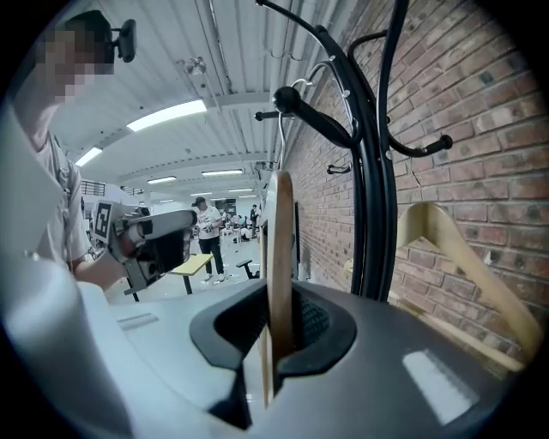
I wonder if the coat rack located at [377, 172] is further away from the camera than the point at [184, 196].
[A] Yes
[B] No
[B] No
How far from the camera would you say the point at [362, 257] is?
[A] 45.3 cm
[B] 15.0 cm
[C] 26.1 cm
[B] 15.0 cm
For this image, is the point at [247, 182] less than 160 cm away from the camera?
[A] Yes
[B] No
[B] No
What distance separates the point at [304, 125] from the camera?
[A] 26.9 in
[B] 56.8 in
[B] 56.8 in
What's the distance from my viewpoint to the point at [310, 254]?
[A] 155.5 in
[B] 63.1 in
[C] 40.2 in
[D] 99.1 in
[B] 63.1 in
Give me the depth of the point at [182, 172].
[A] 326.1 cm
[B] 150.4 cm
[A] 326.1 cm
